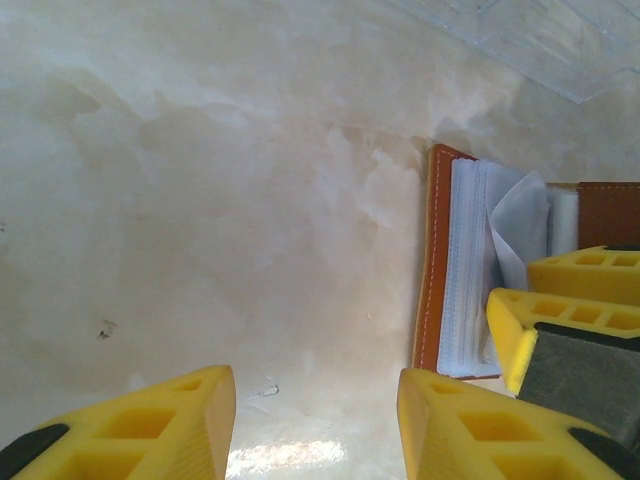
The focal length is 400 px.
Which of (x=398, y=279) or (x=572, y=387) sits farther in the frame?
(x=398, y=279)

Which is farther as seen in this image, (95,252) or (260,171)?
(260,171)

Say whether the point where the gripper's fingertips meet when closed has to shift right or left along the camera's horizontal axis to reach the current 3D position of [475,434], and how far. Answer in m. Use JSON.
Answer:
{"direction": "right", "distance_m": 0.029}

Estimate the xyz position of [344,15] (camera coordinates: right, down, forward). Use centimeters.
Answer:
(1.3, -9.3, 15.9)

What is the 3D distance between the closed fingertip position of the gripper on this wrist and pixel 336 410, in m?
0.063

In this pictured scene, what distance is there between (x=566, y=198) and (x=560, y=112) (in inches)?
2.79

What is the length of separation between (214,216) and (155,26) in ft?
0.206

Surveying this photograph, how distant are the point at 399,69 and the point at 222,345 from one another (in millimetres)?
136

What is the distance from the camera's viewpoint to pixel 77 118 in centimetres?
11.2

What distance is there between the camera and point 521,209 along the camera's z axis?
0.591 ft

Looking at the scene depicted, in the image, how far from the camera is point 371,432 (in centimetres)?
15.7

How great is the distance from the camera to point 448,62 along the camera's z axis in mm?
187

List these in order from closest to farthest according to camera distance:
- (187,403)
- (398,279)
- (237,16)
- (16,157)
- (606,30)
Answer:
(187,403) → (16,157) → (237,16) → (398,279) → (606,30)

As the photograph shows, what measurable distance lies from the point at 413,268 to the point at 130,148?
0.119 meters

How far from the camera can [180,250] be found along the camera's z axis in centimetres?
12.4

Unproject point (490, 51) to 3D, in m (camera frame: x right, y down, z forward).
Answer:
(0.092, -0.100, 0.203)

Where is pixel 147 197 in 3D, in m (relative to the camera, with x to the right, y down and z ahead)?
(-0.051, -0.014, 0.120)

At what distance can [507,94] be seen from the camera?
0.685ft

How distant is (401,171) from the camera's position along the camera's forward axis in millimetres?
170

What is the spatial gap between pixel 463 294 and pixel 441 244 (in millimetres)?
24

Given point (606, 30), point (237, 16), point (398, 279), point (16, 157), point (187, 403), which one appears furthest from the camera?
point (606, 30)

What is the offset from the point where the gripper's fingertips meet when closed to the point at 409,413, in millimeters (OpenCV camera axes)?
(20, 3, -9)

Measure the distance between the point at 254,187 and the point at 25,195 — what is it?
0.066 meters

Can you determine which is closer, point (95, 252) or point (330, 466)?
point (95, 252)

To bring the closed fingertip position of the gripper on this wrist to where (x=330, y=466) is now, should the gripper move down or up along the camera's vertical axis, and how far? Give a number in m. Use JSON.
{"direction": "down", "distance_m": 0.050}

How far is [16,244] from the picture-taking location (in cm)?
10.4

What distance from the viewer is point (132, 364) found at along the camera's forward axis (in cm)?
11.6
